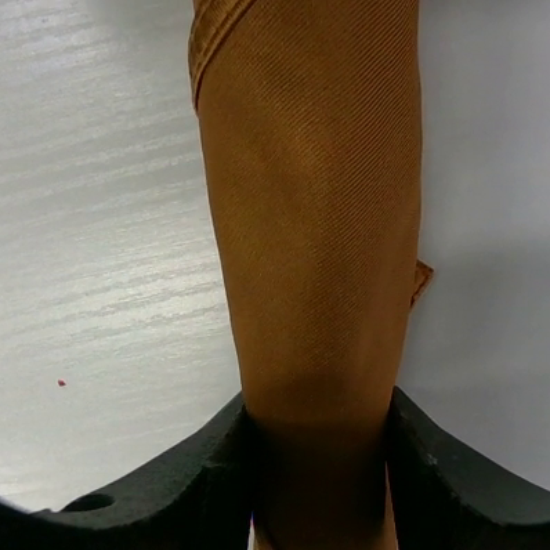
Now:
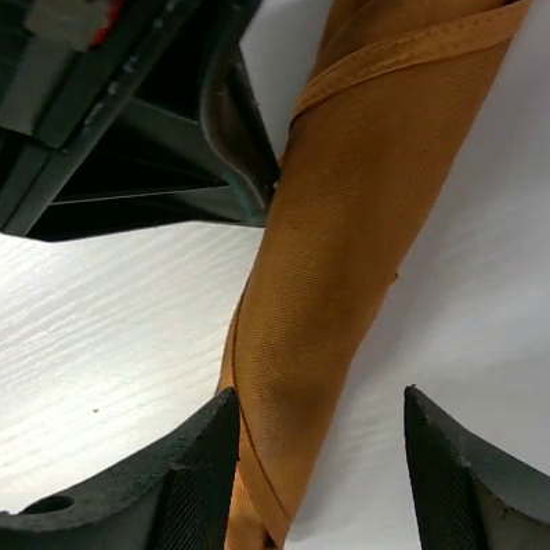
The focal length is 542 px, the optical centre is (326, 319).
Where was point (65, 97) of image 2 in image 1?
moved
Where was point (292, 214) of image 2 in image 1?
moved
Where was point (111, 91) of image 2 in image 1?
moved
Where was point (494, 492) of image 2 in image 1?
on the gripper
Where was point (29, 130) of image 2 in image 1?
moved
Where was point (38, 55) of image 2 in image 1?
moved
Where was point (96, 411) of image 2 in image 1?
[60, 384]
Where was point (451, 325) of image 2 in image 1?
out of view
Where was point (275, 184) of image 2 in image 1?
moved
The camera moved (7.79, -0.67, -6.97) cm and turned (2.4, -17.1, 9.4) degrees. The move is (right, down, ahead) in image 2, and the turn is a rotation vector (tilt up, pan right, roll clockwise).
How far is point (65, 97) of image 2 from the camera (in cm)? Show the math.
In image 1: it moved, so can't triangulate
Depth ~ 8.2 cm
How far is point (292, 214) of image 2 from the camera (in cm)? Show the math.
In image 1: it moved, so can't triangulate
Depth ~ 15.3 cm
